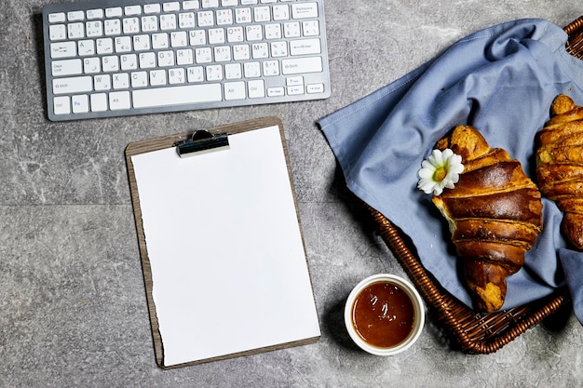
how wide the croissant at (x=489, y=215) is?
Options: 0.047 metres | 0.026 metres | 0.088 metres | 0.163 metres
0.088 metres
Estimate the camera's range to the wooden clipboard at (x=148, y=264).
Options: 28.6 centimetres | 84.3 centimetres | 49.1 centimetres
84.3 centimetres
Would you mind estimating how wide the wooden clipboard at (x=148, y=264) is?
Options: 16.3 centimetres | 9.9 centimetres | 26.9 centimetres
16.3 centimetres
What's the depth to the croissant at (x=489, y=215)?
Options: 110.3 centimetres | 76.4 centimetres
76.4 centimetres
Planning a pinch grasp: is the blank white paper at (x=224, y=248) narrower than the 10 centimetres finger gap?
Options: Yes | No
No
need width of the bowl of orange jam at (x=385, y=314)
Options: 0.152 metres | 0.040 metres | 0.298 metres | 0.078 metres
0.078 metres
